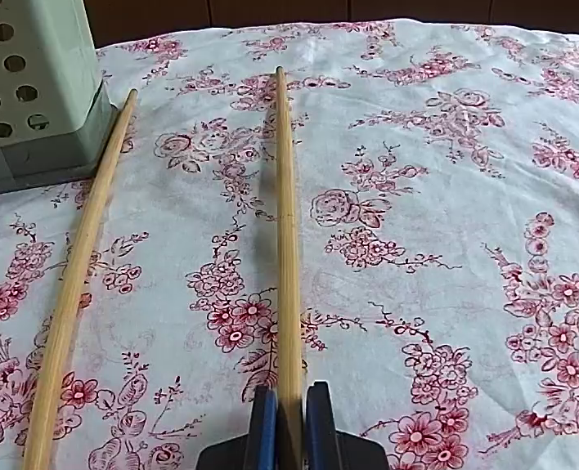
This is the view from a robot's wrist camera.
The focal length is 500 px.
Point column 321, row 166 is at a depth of 19.3 centimeters.
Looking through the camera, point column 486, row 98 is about 23.1 centimeters away.
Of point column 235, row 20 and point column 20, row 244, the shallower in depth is point column 20, row 244.
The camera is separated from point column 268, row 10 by 122.5 centimeters.
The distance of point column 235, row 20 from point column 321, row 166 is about 118.4 centimeters.
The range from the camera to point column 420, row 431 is 11.6 centimeters.
